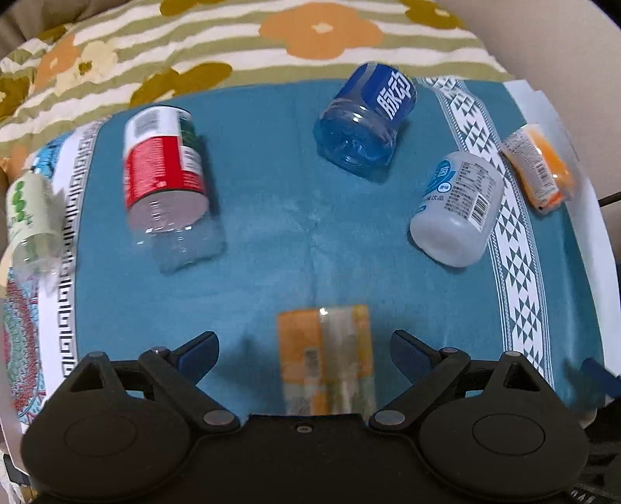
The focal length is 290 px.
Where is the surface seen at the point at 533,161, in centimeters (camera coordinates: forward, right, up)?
(20.1, 22.4, 10.5)

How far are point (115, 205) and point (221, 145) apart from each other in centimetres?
11.3

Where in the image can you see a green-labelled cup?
(31, 217)

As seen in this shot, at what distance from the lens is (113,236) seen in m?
0.216

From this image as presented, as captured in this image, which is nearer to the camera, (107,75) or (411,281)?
(411,281)

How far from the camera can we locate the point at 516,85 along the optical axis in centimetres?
26.0

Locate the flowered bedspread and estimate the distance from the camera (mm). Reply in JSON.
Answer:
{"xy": [272, 39], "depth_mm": 495}

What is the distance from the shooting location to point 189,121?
0.652 ft

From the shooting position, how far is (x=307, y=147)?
9.30 inches

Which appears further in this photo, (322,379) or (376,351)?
(376,351)

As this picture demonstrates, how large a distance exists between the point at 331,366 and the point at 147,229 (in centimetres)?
15.1

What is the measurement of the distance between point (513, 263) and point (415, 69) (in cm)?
48.6

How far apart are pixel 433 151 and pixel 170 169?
0.229 meters

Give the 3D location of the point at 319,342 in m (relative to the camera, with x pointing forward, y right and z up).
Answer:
(0.149, 0.008, -0.039)

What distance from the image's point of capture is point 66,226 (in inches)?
8.52

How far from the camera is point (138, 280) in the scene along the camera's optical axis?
21.0 cm

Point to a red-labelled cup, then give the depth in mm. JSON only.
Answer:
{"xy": [163, 175], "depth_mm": 166}

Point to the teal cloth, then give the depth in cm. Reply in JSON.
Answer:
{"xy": [272, 240], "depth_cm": 22.0}

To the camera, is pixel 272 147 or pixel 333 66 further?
pixel 333 66

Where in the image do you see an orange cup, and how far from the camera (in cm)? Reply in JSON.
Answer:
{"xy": [540, 171], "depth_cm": 19.7}

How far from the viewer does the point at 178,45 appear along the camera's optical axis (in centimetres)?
49.5

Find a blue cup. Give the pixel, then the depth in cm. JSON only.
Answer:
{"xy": [369, 124], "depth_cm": 18.0}

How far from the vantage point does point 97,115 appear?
45.6 centimetres
